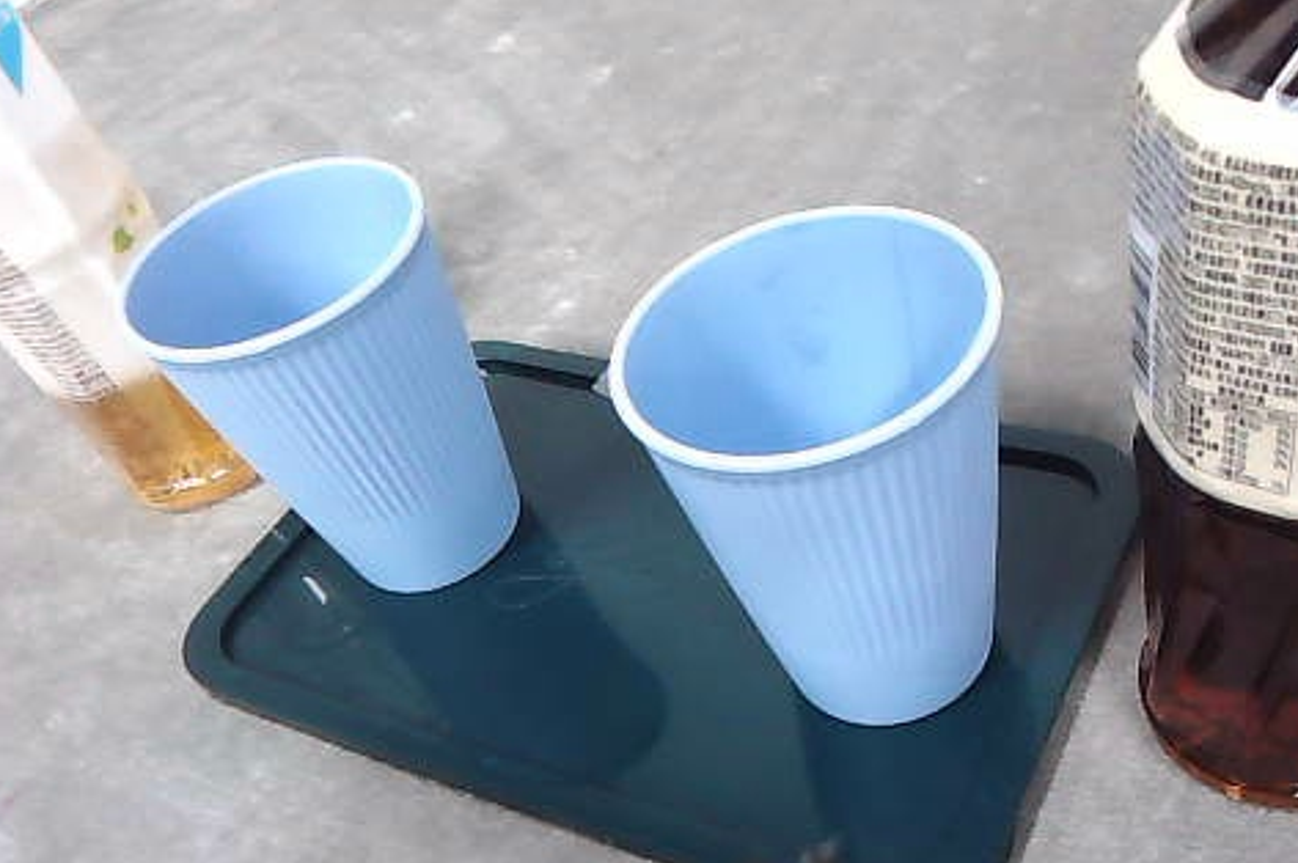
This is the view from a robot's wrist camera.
What distance separates the blue cup located at (801, 377) from the camera? Report lengths in centimeters. Don't use digits.
Thirty centimetres
I'm about to grab the blue cup located at (801, 377). How wide is it? Report lengths in centimeters. Don't use digits.
Seven centimetres
What's the depth to the tray? Report lengths in centimeters. Don't use digits.
Thirty-five centimetres
What is the maximum extent of the blue cup located at (801, 377)? Report lengths in centimeters. Don't use digits.
Twelve centimetres
